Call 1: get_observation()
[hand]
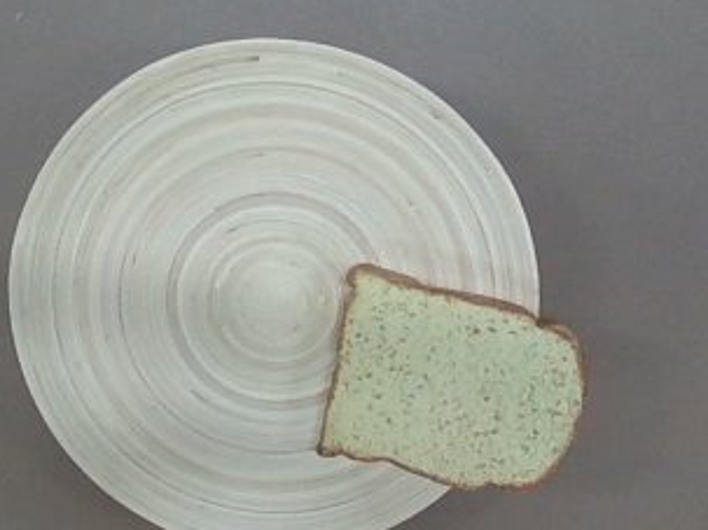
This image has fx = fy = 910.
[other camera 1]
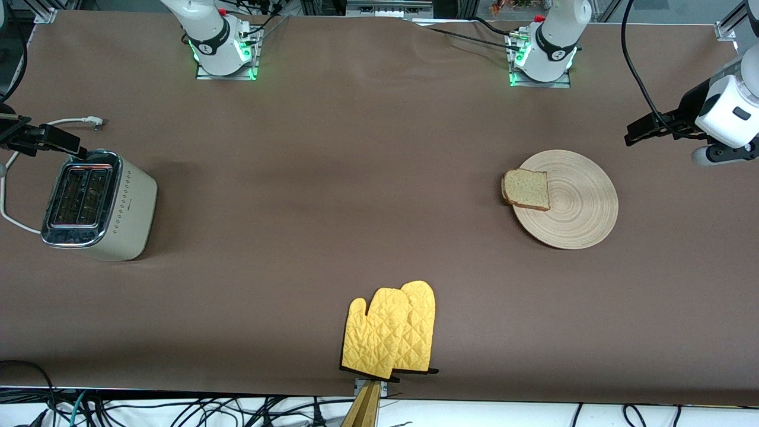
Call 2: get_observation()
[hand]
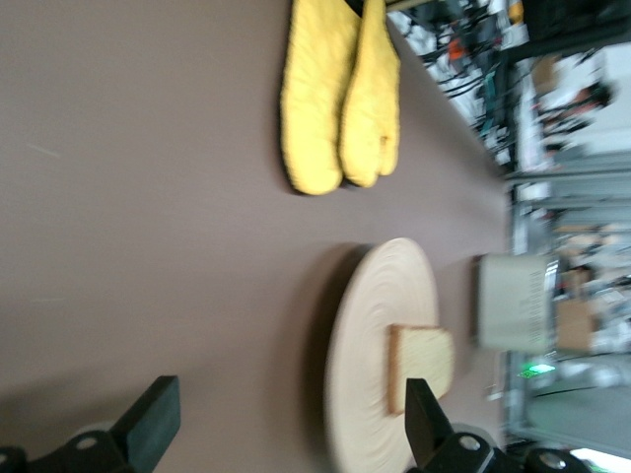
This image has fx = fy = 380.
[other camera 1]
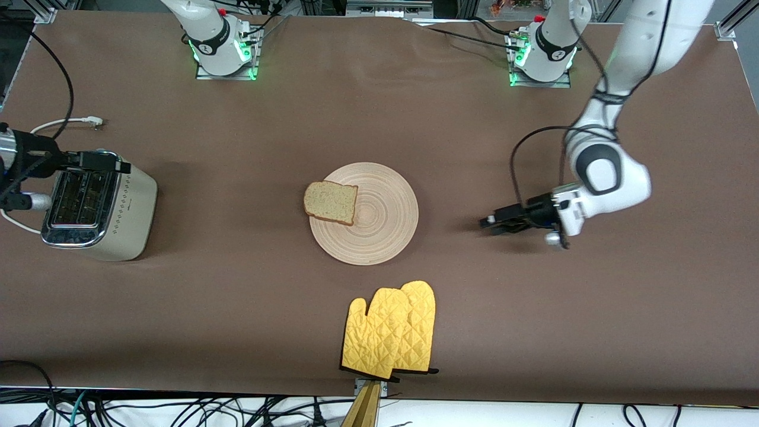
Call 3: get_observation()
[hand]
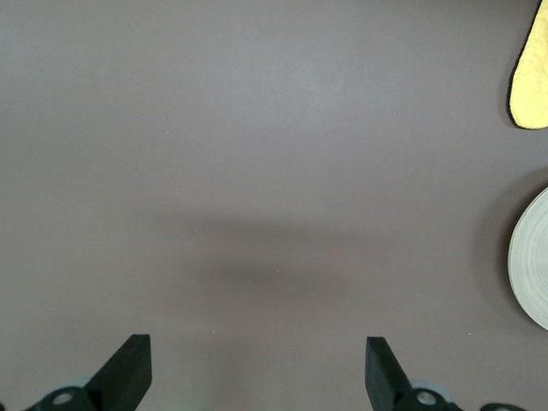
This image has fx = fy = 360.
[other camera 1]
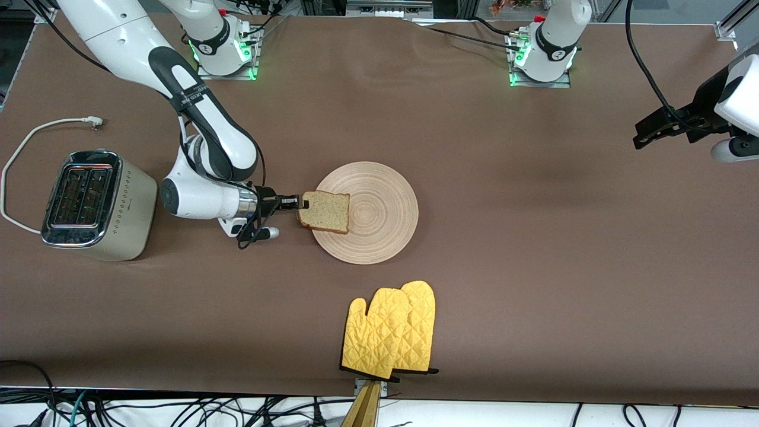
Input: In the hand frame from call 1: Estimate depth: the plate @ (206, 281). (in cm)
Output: ~53.9cm.
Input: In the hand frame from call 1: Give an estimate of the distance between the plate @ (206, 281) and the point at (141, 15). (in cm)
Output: ~15.6cm.
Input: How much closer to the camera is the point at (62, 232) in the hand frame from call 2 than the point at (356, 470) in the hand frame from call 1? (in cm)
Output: 34.8cm.
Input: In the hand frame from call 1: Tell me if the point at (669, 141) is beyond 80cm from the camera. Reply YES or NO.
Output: NO.
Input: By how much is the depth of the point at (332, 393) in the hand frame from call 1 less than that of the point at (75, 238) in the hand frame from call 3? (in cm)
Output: 11.0cm.
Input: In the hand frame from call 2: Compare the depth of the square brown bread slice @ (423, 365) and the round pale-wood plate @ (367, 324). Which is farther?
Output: The square brown bread slice.
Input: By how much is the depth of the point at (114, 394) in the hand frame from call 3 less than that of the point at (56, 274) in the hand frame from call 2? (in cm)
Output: 7.5cm.
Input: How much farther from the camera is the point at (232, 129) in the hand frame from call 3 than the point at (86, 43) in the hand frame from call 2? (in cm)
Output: 39.3cm.
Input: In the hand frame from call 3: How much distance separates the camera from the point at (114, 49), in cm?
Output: ~58.5cm.
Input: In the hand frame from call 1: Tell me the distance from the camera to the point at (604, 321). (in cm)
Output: ~56.4cm.
